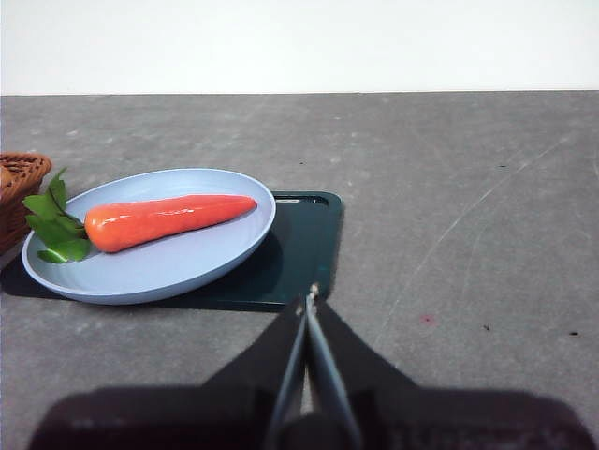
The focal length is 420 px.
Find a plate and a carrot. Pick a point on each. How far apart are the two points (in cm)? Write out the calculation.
Plate: pixel (165, 267), depth ≈ 33.5 cm
Carrot: pixel (117, 227), depth ≈ 33.6 cm
Offset in the image plane ≈ 5.0 cm
Depth offset = 33.6 - 33.5 = 0.1 cm
Distance = sqrt(offset in the image plane^2 + depth offset^2) = sqrt(5.0^2 + 0.1^2) = 5.0 cm
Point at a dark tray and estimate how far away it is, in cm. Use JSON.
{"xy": [296, 255], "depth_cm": 34.8}
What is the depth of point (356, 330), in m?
0.283
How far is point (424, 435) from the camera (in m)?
0.053
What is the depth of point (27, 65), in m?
0.810
